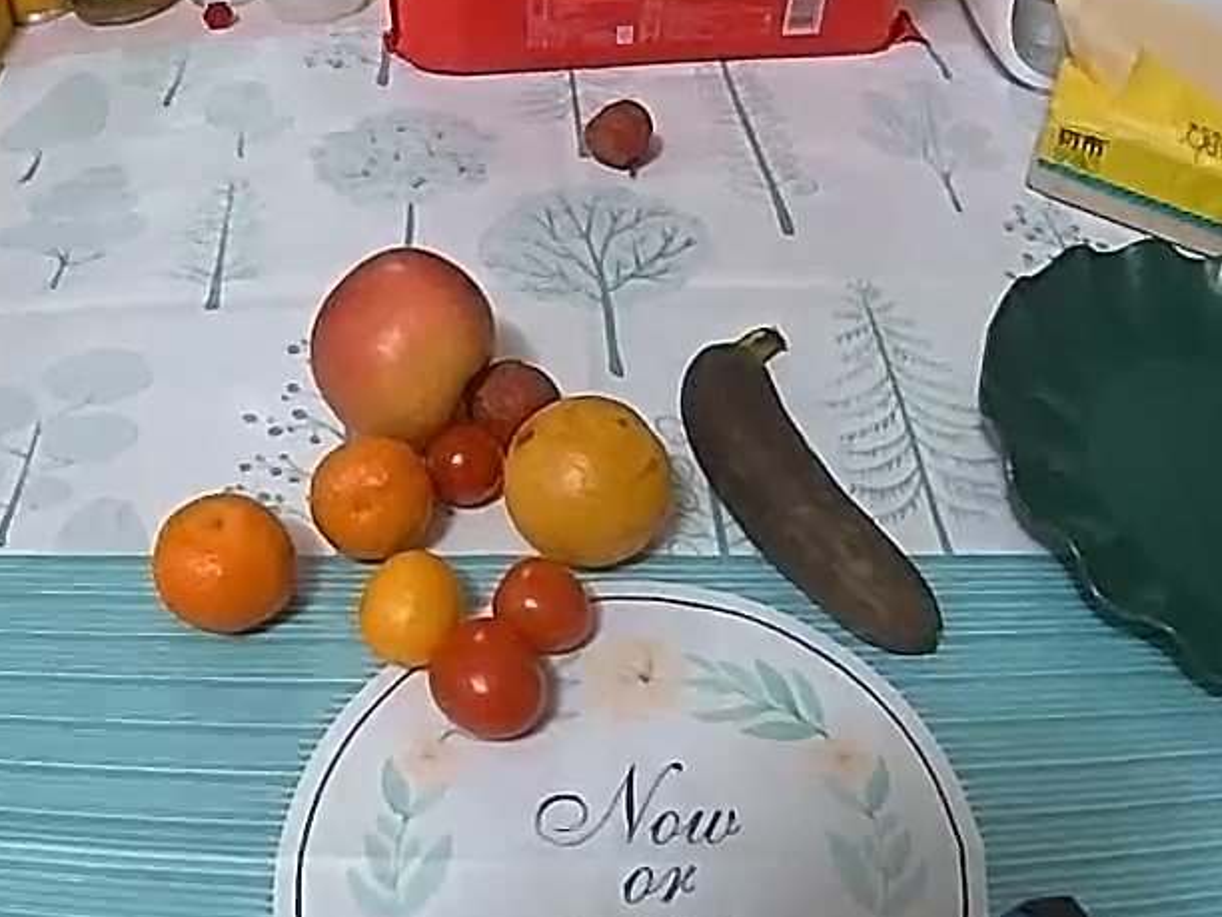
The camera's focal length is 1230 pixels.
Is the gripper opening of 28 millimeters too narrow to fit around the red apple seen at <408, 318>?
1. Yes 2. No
1
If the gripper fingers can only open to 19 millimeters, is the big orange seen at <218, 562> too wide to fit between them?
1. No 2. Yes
2
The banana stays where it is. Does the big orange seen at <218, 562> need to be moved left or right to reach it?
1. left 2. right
2
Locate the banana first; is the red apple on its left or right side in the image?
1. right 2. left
2
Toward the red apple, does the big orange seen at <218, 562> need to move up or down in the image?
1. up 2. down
1
